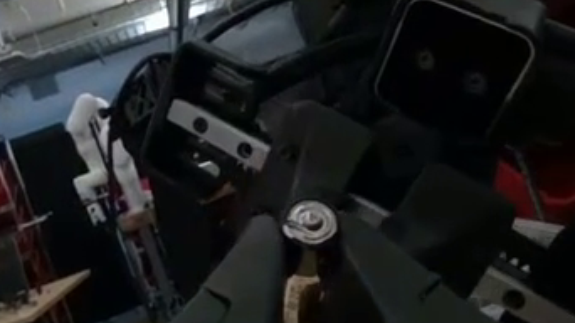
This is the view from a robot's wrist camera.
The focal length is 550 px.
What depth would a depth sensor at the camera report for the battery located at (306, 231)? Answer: 0.10m
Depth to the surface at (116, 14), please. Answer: 4.45m
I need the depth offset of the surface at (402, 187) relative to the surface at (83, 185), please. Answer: -2.31m
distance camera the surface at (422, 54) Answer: 0.19m
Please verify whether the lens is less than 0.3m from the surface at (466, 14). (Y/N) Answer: Y
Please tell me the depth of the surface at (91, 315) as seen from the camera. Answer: 3.55m
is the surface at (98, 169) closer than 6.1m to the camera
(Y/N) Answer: Y
